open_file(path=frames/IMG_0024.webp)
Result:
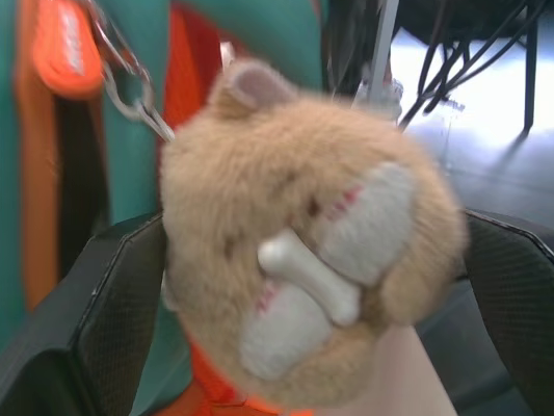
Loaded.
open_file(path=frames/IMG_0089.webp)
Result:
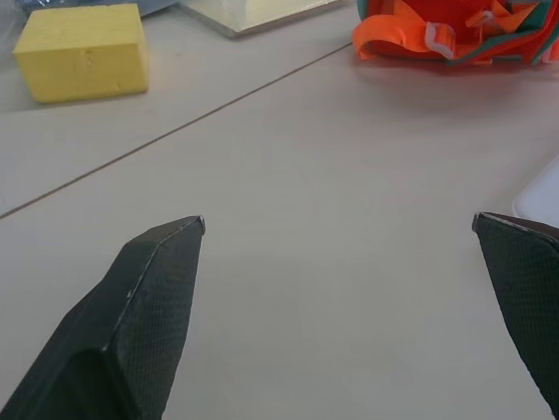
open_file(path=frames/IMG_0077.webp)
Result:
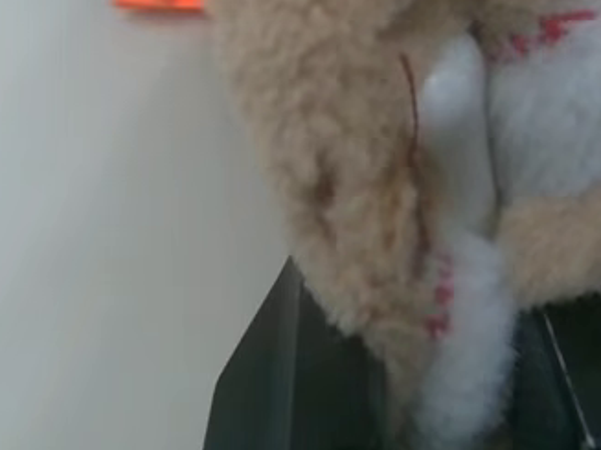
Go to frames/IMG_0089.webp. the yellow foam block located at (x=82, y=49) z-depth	26.4 cm.
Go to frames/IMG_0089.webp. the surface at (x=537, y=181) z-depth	22.5 cm.
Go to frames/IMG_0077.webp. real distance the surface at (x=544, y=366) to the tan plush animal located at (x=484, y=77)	2.6 cm.
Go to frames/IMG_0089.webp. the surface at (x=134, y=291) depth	6.5 cm.
